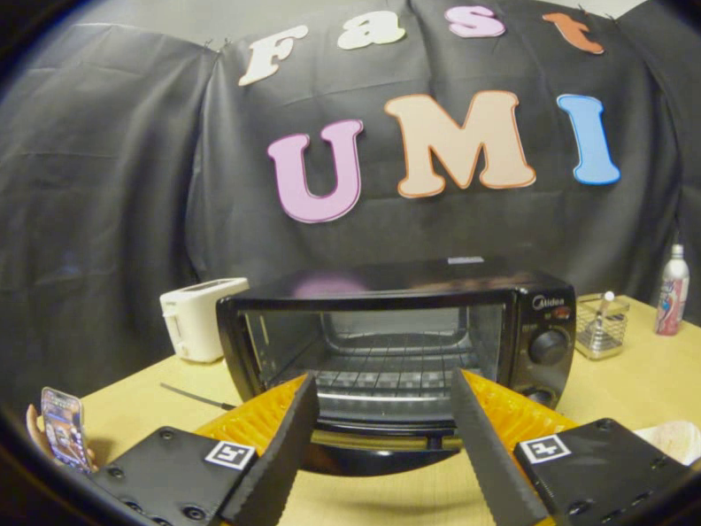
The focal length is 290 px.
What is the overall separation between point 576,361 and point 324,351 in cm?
41.2

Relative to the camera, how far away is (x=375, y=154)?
70.5 centimetres

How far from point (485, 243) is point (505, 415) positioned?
641mm

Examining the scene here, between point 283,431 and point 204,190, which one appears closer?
point 283,431

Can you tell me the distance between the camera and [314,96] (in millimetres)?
748

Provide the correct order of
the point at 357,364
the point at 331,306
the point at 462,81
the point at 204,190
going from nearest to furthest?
the point at 331,306 → the point at 357,364 → the point at 462,81 → the point at 204,190

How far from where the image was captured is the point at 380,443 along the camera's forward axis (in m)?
0.256

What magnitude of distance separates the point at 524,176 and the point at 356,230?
46.5 centimetres

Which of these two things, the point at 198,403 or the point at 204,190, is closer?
the point at 198,403

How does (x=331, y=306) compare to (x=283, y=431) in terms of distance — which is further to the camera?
(x=331, y=306)

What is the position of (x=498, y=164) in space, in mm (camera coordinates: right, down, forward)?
(359, -285, 612)

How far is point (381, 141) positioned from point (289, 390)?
0.726 m

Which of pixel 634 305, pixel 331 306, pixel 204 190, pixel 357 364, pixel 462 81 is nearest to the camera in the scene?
pixel 331 306

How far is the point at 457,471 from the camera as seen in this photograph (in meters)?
0.195

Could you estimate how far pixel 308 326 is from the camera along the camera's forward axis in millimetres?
408

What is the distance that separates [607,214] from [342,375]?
783 mm

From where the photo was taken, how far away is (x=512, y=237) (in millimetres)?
632

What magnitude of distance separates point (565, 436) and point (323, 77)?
101.0 centimetres

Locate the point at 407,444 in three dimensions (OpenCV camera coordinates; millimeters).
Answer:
(53, 223, 248)

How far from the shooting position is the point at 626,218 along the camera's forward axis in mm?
515

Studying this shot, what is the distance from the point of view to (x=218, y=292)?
0.601 m

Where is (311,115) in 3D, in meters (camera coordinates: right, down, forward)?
(-0.128, -0.500, 0.757)

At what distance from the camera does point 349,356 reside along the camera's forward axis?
1.471 ft
